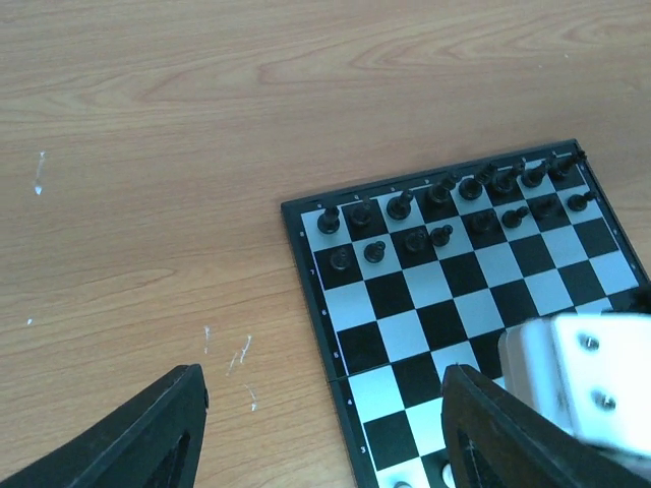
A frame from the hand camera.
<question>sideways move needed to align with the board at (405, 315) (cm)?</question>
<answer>Best guess: 6.1 cm right.</answer>
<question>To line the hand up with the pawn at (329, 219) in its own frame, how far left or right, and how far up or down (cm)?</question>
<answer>Go 0.3 cm right and 3.6 cm down.</answer>
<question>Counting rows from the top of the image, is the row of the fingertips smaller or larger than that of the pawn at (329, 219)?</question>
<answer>The row number is larger for the fingertips.</answer>
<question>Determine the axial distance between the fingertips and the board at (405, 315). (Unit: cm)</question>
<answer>Approx. 17.8 cm.</answer>
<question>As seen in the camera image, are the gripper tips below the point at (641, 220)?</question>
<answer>Yes.</answer>
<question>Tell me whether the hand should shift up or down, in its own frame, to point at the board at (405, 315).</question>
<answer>Move down.</answer>
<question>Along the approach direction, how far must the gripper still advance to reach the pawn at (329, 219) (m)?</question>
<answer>About 0.207 m, forward only.</answer>
